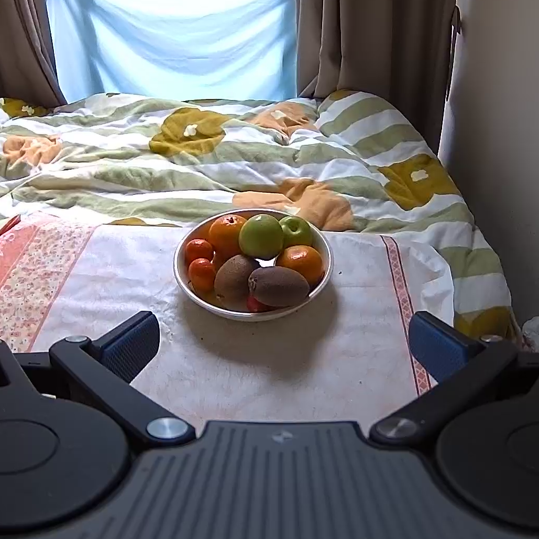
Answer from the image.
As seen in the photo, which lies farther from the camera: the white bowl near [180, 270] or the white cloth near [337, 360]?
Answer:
The white bowl.
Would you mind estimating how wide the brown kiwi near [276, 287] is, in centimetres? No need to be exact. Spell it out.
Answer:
Four centimetres.
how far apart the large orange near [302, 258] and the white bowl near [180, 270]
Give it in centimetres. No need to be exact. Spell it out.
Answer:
Fifteen centimetres.
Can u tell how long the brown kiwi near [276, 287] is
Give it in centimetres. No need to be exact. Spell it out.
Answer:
Seven centimetres.
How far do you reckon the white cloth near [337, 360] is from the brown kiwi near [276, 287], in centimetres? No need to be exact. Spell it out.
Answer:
Ten centimetres.
